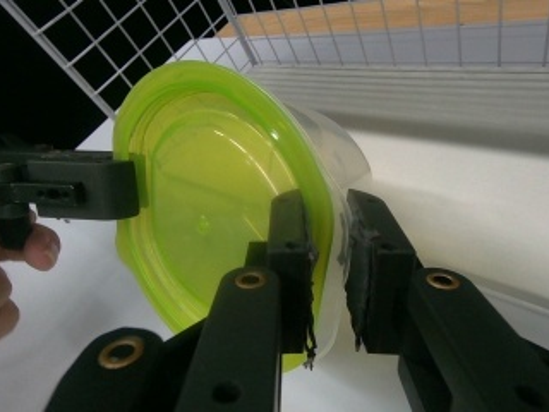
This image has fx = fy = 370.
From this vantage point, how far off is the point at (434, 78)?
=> 262 millimetres
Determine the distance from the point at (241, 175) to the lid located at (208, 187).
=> 18 millimetres
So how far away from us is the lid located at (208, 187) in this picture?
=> 129 millimetres
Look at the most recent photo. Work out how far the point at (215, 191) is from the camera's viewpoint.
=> 127 millimetres
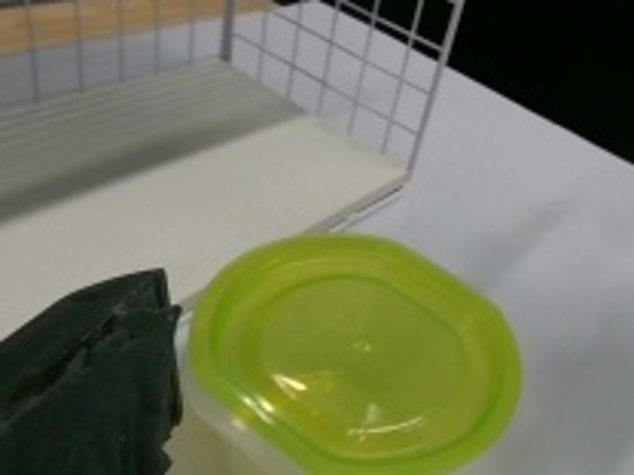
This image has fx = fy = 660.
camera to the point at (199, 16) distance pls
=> 544 millimetres
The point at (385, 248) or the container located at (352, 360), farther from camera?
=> The point at (385, 248)
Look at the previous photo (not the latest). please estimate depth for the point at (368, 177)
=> 233 millimetres
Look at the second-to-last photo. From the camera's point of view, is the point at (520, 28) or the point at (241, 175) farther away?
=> The point at (520, 28)
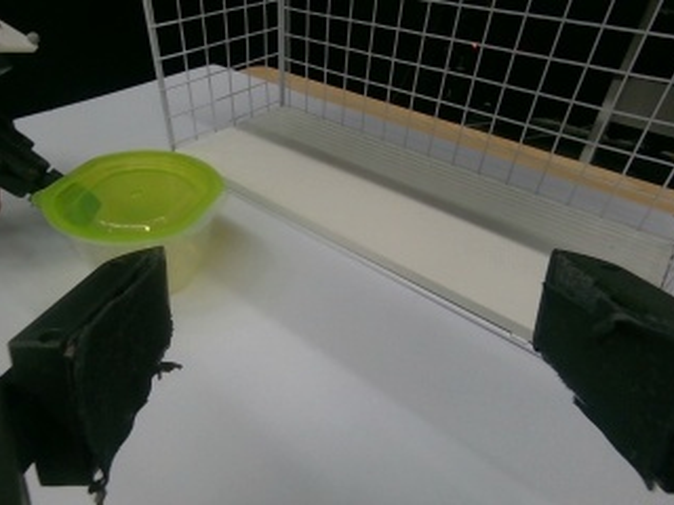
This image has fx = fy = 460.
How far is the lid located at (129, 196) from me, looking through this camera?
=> 302 millimetres
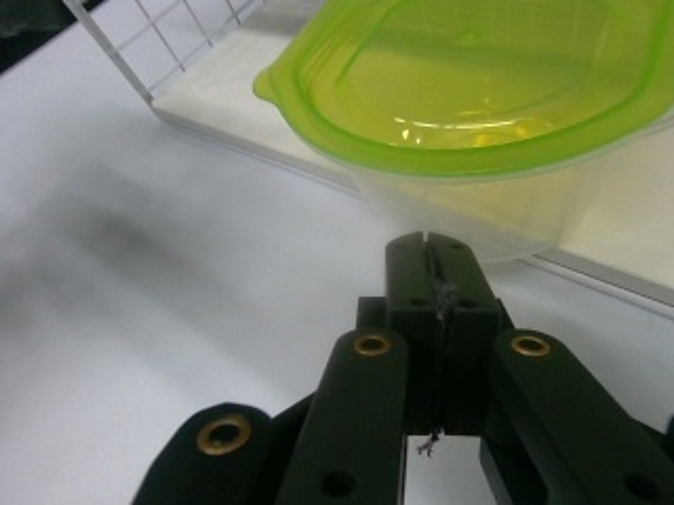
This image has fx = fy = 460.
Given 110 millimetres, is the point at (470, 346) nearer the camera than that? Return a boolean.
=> True
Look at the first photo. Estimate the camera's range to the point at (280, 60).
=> 372 millimetres
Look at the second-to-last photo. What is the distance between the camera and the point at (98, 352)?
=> 65 millimetres
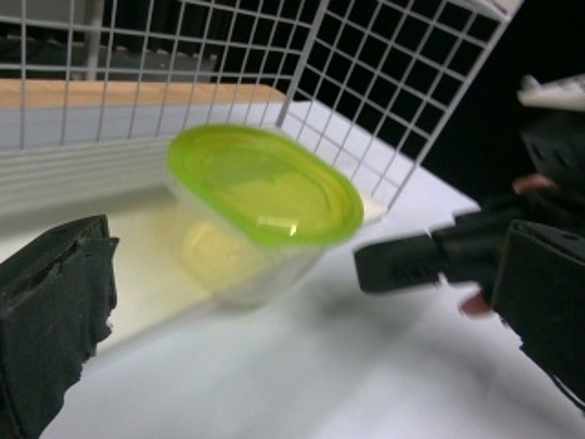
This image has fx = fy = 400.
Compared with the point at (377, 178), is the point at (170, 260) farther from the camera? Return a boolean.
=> False
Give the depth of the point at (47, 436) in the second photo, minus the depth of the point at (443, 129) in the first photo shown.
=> -166 millimetres
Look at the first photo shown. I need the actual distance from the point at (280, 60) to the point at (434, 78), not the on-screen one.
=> 164 millimetres
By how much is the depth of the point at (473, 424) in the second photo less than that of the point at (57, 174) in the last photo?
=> 42 millimetres
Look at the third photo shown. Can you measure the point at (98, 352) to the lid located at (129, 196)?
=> 265 millimetres
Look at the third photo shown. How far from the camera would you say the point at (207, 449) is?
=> 216 millimetres
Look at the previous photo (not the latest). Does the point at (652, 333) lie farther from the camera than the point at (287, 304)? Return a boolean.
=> False
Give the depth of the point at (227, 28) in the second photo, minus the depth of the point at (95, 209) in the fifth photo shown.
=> 221 millimetres
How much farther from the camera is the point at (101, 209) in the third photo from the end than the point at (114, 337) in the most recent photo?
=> 121 millimetres
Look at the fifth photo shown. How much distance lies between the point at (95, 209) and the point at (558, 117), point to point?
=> 248 millimetres
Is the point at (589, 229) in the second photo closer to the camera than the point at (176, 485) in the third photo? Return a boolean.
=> False
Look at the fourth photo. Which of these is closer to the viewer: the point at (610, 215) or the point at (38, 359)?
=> The point at (610, 215)
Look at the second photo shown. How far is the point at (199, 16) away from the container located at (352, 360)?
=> 406 millimetres
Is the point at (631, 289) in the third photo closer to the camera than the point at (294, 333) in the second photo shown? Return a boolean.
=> True
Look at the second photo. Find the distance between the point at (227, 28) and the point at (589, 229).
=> 266 millimetres
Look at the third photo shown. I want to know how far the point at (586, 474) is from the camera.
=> 221 millimetres
